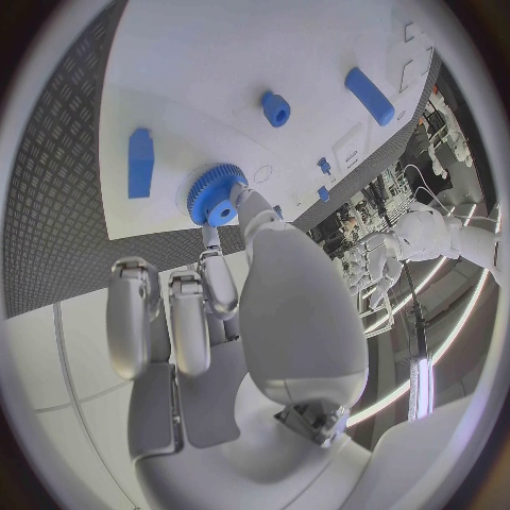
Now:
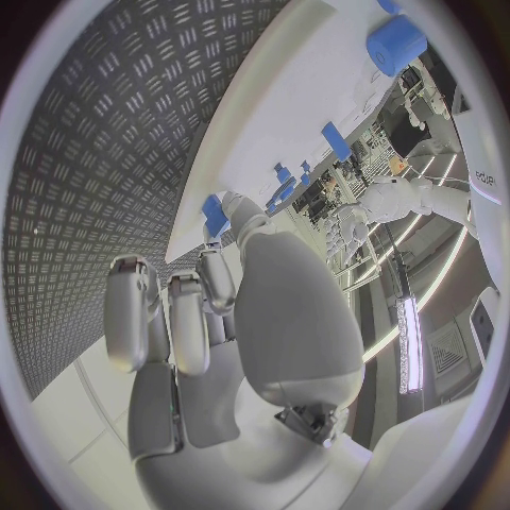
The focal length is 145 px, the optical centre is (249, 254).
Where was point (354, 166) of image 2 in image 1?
[377, 202]
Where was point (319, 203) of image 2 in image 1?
[336, 241]
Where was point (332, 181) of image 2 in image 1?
[351, 220]
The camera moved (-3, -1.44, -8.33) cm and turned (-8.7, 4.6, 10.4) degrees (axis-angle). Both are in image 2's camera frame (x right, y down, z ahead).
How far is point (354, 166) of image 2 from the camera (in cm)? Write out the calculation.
Same point in image 1: (377, 202)
Lens distortion: too large to triangulate
Depth: about 67.3 cm
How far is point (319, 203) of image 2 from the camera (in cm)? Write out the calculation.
Same point in image 1: (336, 241)
Lens distortion: too large to triangulate
Depth: about 190.2 cm
